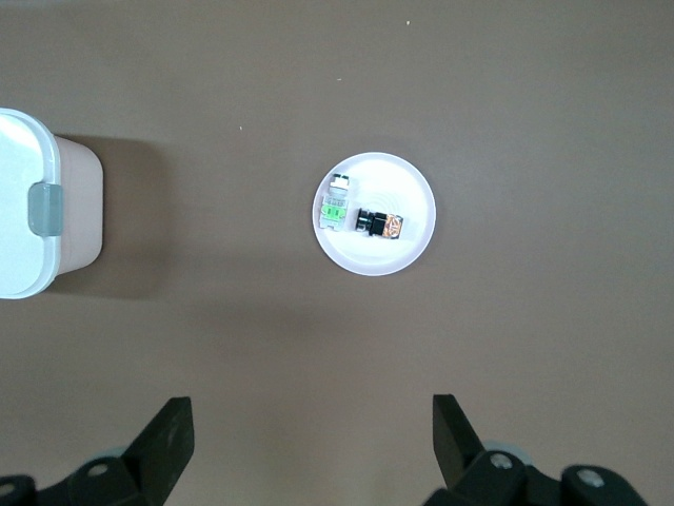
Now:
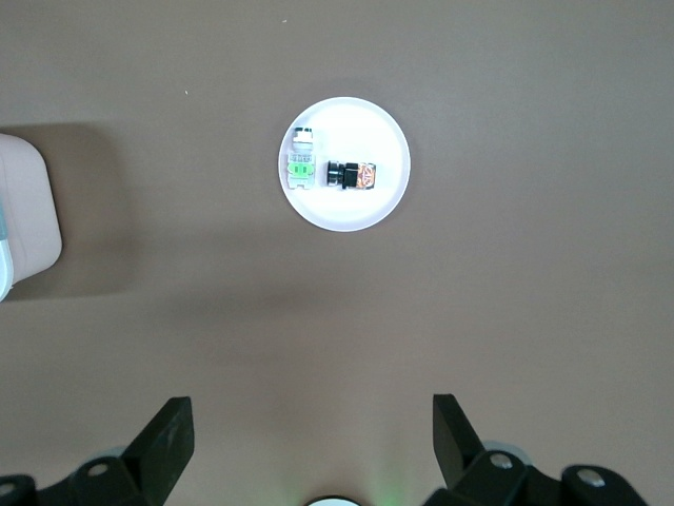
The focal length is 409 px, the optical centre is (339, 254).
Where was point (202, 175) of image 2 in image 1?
[242, 203]
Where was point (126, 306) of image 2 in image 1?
[149, 313]
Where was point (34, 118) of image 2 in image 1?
[102, 131]
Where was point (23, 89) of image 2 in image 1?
[99, 105]
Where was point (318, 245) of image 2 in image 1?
[338, 283]
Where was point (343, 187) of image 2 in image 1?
[370, 233]
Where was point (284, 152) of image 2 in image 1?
[320, 194]
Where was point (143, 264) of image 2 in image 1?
[172, 276]
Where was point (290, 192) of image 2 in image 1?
[319, 231]
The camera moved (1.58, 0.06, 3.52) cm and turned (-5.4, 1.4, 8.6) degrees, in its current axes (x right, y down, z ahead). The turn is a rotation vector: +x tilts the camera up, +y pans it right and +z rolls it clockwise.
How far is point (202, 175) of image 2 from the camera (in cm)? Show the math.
In image 1: (242, 203)
Lens distortion: small
Without the rotation = (242, 203) rotated by (5.4, -1.4, -8.6) degrees = (220, 179)
Disparity in x = 220 - 202 = 18 px
Pixels from centre = 220 - 339 = -119 px
Depth = (focal length × move right - pixels from centre × move ahead) / disparity = (409 × 1.58 - (-119) × 3.52) / 18 = (646.22 - (-418.88)) / 18 = 1065.1 / 18 = 59.2 cm
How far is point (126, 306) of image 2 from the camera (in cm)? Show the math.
In image 1: (149, 313)
Lens distortion: small
Without the rotation = (149, 313) rotated by (5.4, -1.4, -8.6) degrees = (147, 303)
Disparity in x = 147 - 126 = 21 px
Pixels from centre = 147 - 339 = -192 px
Depth = (focal length × move right - pixels from centre × move ahead) / disparity = (409 × 1.58 - (-192) × 3.52) / 21 = (646.22 - (-675.84)) / 21 = 1322.06 / 21 = 63.0 cm
